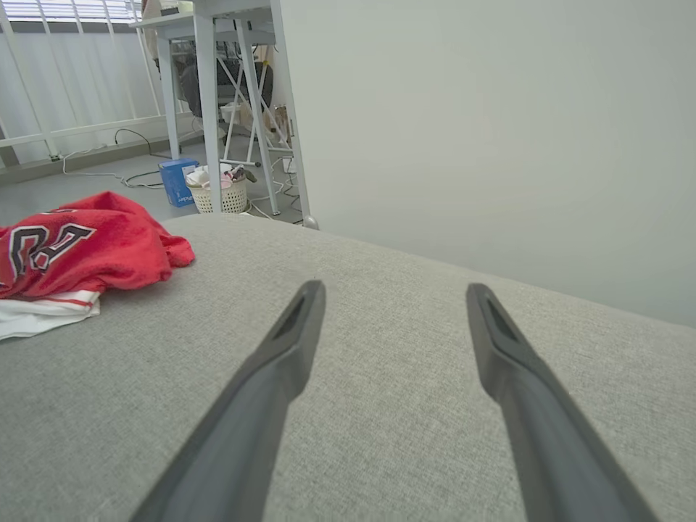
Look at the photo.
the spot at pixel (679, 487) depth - 5.9 inches
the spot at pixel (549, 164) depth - 17.8 inches
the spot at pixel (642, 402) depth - 7.6 inches
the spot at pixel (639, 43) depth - 13.4 inches
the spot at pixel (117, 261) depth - 12.6 inches
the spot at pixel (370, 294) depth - 12.4 inches
